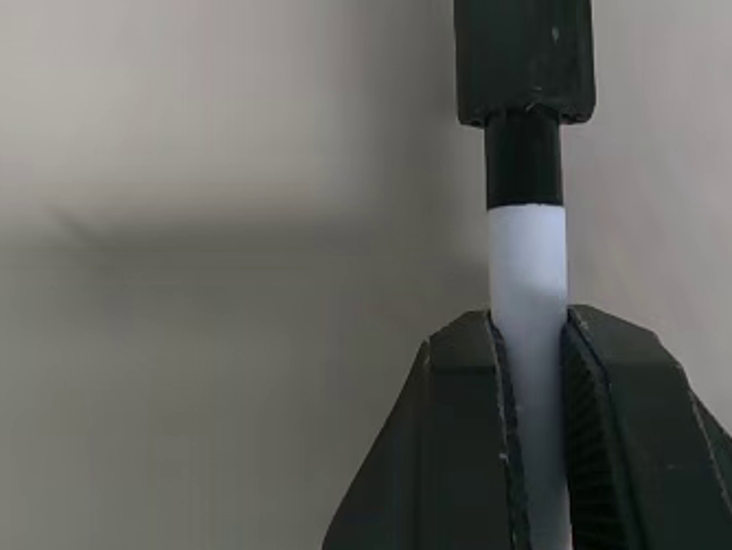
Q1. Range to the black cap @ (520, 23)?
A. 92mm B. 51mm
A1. A. 92mm

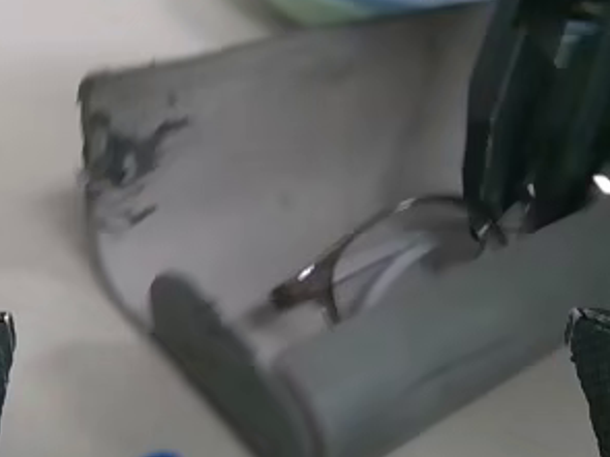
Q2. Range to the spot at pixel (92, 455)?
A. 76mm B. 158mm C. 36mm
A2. B. 158mm

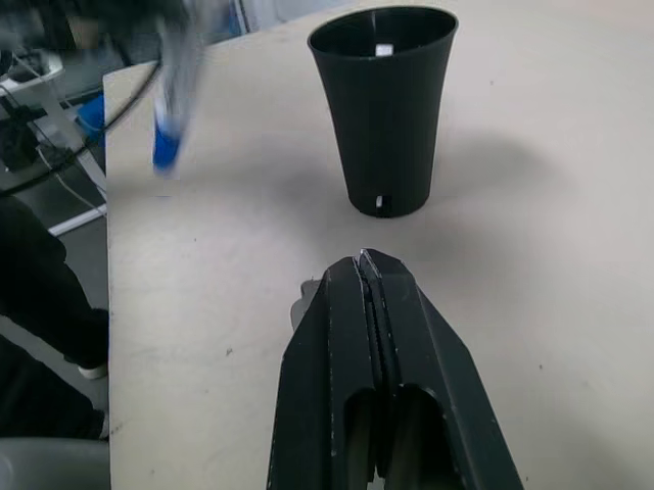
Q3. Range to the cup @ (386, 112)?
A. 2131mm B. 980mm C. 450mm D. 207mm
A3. D. 207mm

